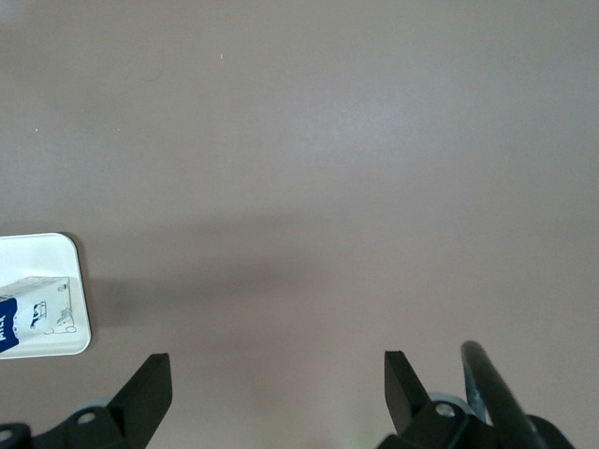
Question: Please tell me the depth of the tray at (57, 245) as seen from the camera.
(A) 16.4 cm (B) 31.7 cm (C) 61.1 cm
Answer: C

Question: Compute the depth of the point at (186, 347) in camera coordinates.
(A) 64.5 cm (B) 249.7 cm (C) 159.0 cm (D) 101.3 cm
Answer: A

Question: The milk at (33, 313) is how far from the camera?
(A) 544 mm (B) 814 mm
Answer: A

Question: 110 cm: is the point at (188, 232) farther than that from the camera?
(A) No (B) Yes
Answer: A

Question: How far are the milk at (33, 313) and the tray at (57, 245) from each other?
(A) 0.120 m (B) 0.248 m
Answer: A

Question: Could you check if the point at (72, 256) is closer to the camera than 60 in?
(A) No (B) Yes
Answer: B

